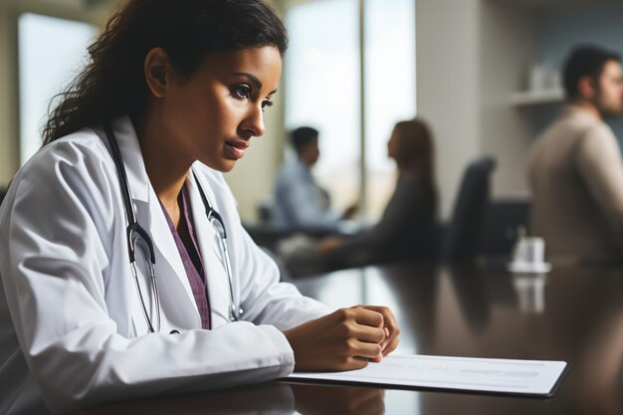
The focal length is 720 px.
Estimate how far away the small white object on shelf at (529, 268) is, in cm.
206.1
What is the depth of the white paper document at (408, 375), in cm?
76.1
